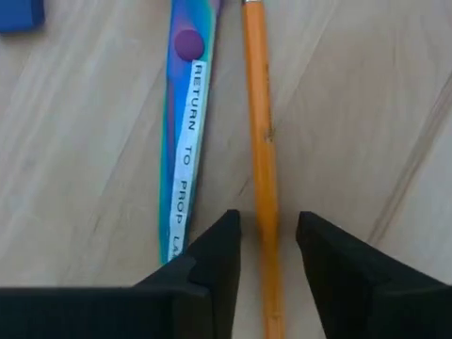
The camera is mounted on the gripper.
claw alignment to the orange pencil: 0.006m to the left / 0.063m up.
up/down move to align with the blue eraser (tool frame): 0.070m up.
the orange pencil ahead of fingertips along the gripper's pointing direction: 0.014m.
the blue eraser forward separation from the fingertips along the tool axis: 0.016m.
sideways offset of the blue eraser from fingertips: 0.091m to the left.
